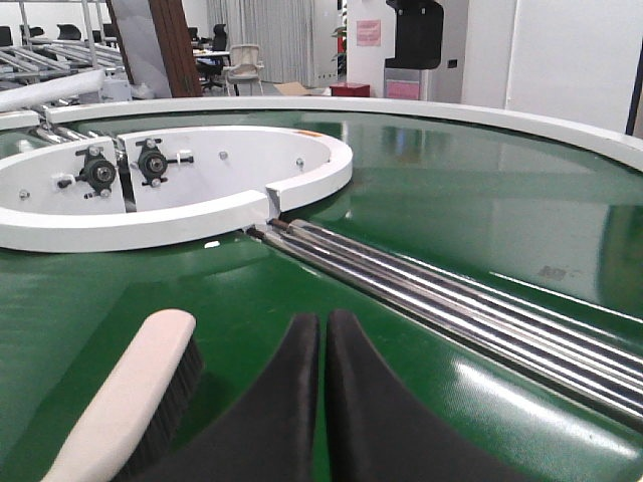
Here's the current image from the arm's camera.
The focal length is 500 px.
Estimate how far pixel <454, 393> lies from pixel <206, 323> in the physical scene. Round it. Roughly 22 cm
What is the distance between the camera and pixel <163, 152>? Round it. Roughly 110 cm
Find the distance between pixel <13, 297> and the camera. Round it. Roughly 50 cm
What's the depth to pixel <206, 323>? Round it. Roughly 45 cm
What depth would a depth sensor at the camera report for pixel <616, 444>? Round it. Roughly 31 cm
the camera and pixel <242, 163> less than 200 cm apart? (Y/N) Y
